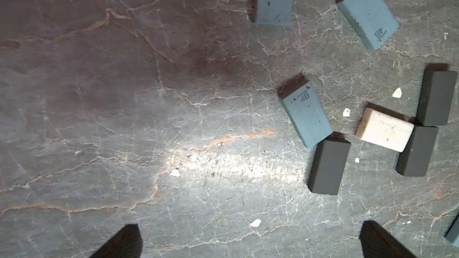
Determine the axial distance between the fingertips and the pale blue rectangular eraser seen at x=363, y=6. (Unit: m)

approximately 0.111 m

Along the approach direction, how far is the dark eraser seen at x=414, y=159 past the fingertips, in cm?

approximately 9.5 cm

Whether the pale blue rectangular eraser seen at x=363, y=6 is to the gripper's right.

yep

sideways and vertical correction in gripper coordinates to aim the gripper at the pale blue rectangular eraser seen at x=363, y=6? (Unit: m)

right 0.080 m, up 0.075 m

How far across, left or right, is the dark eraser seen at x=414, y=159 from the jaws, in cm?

right 14.5 cm

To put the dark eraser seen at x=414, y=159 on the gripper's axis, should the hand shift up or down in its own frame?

down

